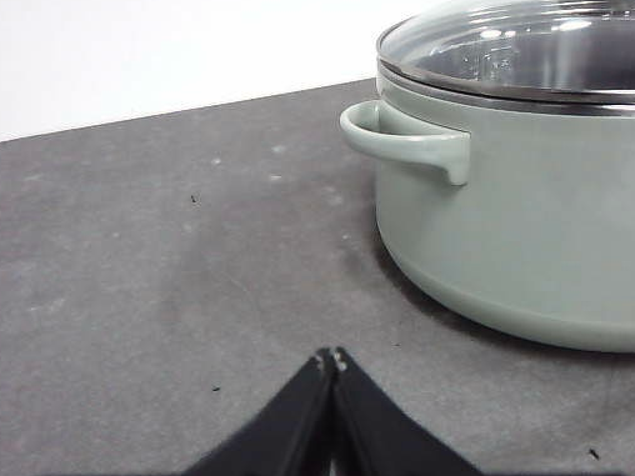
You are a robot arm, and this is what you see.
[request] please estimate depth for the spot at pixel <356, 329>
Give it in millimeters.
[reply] 332mm
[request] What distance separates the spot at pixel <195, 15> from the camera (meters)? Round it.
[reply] 0.72m
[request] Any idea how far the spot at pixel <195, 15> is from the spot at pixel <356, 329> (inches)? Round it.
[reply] 21in
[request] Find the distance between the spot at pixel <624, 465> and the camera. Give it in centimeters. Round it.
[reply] 24cm
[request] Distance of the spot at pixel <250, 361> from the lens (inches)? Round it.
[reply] 13in
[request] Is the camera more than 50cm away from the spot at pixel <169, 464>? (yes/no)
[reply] no
